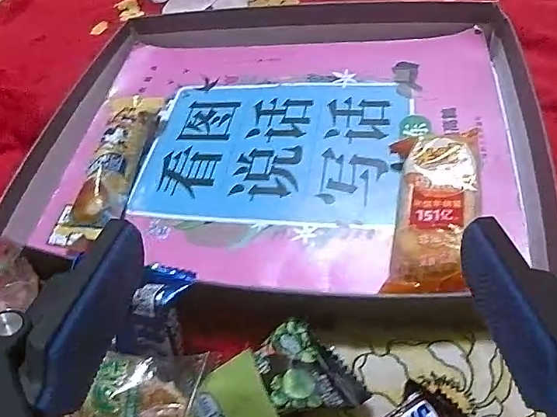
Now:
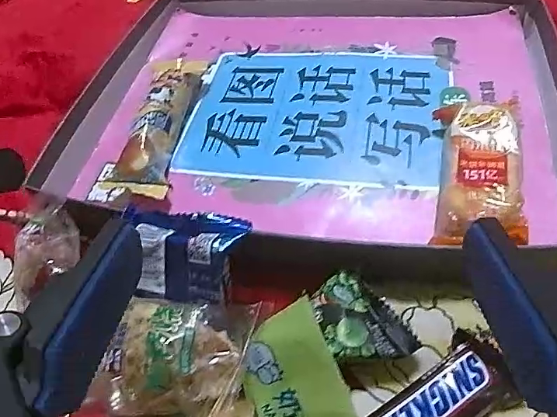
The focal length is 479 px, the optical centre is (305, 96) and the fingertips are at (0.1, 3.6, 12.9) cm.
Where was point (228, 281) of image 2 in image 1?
[175, 331]
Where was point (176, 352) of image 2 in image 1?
[121, 405]
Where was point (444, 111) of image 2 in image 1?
[401, 144]
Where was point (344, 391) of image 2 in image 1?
out of view
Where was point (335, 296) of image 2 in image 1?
[282, 346]
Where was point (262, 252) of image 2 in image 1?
[208, 302]
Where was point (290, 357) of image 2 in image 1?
[235, 409]
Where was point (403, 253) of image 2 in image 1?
[352, 302]
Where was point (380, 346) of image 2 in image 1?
[327, 397]
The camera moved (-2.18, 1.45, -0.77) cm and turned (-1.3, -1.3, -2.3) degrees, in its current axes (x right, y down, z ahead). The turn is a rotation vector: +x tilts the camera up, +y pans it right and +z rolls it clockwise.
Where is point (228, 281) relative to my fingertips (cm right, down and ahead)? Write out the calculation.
Same point in image 1: (175, 331)
Lens distortion: too large to triangulate
Depth ≈ 19.2 cm
Right of the camera ≈ -3.3 cm
Down from the camera ≈ 7.9 cm
Offset = (right, down, depth) - fingertips = (-3.3, 7.9, 19.2) - (0.1, 3.6, 12.9) = (-3.4, 4.3, 6.3) cm
If I closed now, would that point be between the fingertips? no
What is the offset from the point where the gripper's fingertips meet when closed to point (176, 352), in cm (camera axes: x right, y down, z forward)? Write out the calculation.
Same point in image 1: (121, 405)
Lens distortion: too large to triangulate
Depth ≈ 15.1 cm
Right of the camera ≈ -4.7 cm
Down from the camera ≈ 9.3 cm
Offset = (right, down, depth) - fingertips = (-4.7, 9.3, 15.1) - (0.1, 3.6, 12.9) = (-4.8, 5.7, 2.2) cm
If I closed now, would that point be between the fingertips? no
